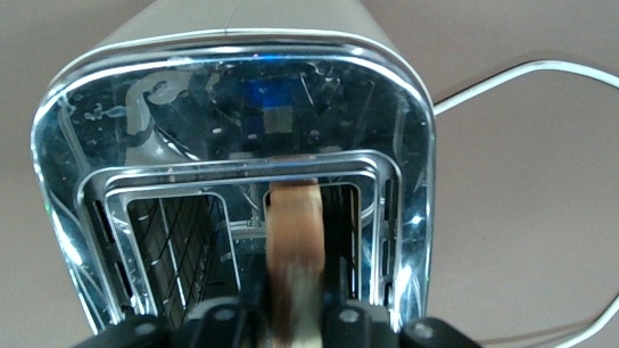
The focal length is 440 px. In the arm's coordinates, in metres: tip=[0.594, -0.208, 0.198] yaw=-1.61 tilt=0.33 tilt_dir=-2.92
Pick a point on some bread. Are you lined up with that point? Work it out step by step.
Bread: pixel (295, 235)
Spot straight below the gripper: (300, 282)
Gap right in the image ≈ -0.001 m
Gap up in the image ≈ 0.028 m
Image right, in the arm's axes = (cos(yaw), sin(yaw)) = (cos(-1.61), sin(-1.61)) = (-0.039, -0.999)
Image up, in the arm's axes = (-sin(yaw), cos(yaw)) = (0.999, -0.039)
Move = gap right × image right + gap up × image up = -0.001 × (-0.039, -0.999) + 0.028 × (0.999, -0.039) = (0.028, 0.000) m
Target = tip + move = (0.594, -0.208) + (0.028, 0.000) = (0.622, -0.208) m
Length of the move = √(0.028² + 0.000²) = 0.028 m
Lined up (within 0.02 m)? 0.028 ≥ 0.02, so no
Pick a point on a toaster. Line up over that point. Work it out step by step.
Toaster: pixel (237, 31)
Spot straight below the gripper: (300, 282)
Gap right in the image ≈ -0.017 m
Gap up in the image ≈ 0.088 m
Image right, in the arm's axes = (cos(yaw), sin(yaw)) = (cos(-1.61), sin(-1.61)) = (-0.039, -0.999)
Image up, in the arm's axes = (-sin(yaw), cos(yaw)) = (0.999, -0.039)
Move = gap right × image right + gap up × image up = -0.017 × (-0.039, -0.999) + 0.088 × (0.999, -0.039) = (0.089, 0.014) m
Target = tip + move = (0.594, -0.208) + (0.089, 0.014) = (0.683, -0.194) m
Length of the move = √(0.089² + 0.014²) = 0.090 m
Lined up to begin with (within 0.02 m)? 0.090 ≥ 0.02, so no
